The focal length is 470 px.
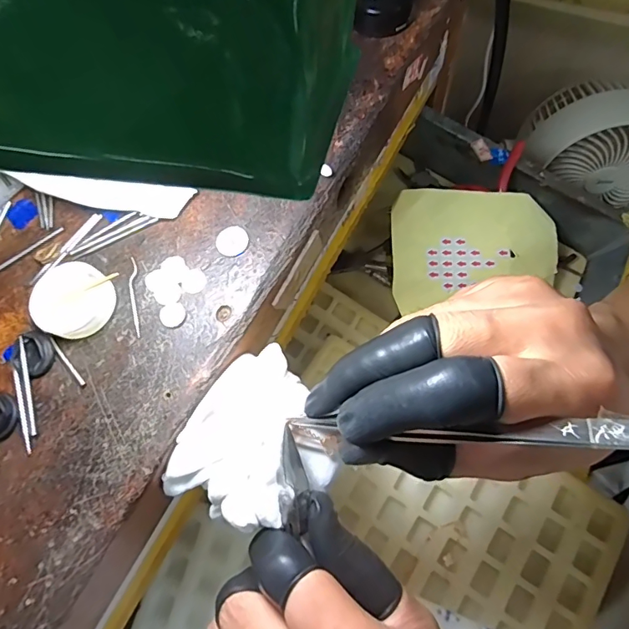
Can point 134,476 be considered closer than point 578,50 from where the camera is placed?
Yes

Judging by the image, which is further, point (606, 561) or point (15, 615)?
point (606, 561)

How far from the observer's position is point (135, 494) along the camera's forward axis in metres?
0.20

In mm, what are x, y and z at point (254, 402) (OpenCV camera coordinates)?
(-25, 37, 212)

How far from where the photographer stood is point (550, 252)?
0.44m

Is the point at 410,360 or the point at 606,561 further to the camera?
the point at 606,561

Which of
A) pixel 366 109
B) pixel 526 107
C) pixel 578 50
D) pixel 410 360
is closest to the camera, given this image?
pixel 410 360

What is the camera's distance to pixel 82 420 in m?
0.21

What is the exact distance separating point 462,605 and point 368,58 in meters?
0.36

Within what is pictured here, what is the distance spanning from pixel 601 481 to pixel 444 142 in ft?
1.19

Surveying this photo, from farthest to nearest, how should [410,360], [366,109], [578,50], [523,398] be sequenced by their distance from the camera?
[578,50] > [366,109] > [410,360] > [523,398]

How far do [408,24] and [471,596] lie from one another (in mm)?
371

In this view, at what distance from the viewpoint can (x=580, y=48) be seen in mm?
599

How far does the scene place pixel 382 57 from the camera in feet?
0.83

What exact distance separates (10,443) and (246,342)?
0.10 meters

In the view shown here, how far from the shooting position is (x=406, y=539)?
1.182 feet

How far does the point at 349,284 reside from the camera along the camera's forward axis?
44.9cm

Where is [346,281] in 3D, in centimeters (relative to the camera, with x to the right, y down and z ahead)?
(3.2, -3.3, 44.8)

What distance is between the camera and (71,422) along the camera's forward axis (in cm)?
21.0

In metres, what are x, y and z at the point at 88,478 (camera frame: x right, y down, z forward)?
(-0.089, 0.064, 0.202)

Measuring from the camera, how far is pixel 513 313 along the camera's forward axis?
161 mm

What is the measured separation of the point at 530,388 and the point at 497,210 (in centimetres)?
32.6

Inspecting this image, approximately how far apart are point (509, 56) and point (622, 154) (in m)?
0.23
